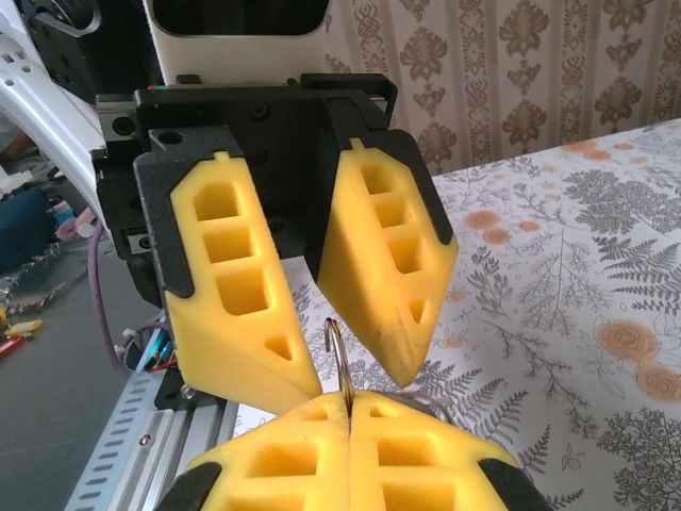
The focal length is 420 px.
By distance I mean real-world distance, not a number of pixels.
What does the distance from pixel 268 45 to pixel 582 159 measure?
21.73 inches

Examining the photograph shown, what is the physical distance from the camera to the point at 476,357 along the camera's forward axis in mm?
341

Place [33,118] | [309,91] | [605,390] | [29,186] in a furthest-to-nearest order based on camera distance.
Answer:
[29,186] > [33,118] > [605,390] > [309,91]

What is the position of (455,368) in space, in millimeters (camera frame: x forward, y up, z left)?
(337, -92, -91)

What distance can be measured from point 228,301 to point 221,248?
0.042ft

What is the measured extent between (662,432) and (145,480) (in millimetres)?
369

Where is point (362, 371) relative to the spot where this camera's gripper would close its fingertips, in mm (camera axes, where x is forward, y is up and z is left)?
(266, -64, -15)

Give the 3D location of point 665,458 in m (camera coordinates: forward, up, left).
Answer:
(0.248, -0.122, -0.194)

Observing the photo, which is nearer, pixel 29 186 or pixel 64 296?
pixel 64 296

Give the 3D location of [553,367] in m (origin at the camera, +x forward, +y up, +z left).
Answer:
(0.315, -0.086, -0.161)

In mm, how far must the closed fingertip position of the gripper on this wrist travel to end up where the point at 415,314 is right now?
29

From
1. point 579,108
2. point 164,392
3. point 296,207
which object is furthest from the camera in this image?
point 579,108

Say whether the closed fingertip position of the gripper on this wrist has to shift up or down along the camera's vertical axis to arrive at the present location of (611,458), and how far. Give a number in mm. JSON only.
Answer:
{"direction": "down", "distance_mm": 90}

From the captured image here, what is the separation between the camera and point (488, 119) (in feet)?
2.138

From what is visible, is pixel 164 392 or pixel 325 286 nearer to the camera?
pixel 325 286

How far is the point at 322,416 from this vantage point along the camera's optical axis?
0.081m

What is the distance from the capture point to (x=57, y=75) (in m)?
0.214

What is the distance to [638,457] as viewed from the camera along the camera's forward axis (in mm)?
252

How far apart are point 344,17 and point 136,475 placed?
58.2cm

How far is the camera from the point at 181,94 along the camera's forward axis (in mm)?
114

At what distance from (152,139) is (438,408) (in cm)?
27.7

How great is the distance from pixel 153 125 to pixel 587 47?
683 millimetres

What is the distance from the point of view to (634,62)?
607mm

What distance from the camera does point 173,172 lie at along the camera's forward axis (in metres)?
0.100

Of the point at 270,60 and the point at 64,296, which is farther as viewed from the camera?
the point at 64,296

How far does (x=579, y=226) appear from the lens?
443 millimetres

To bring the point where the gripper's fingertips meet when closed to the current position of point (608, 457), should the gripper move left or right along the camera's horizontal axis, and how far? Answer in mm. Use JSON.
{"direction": "right", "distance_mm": 164}
